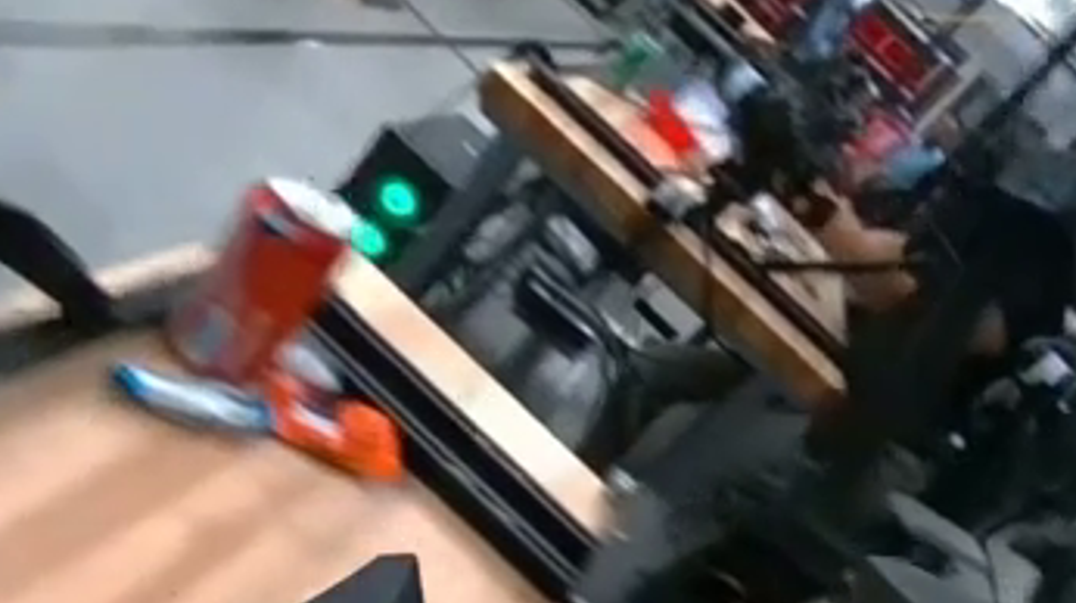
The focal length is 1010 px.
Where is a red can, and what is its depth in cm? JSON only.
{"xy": [256, 296], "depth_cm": 56.3}
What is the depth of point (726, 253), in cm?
169.8
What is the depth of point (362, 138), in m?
3.339
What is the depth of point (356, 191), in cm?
221.6
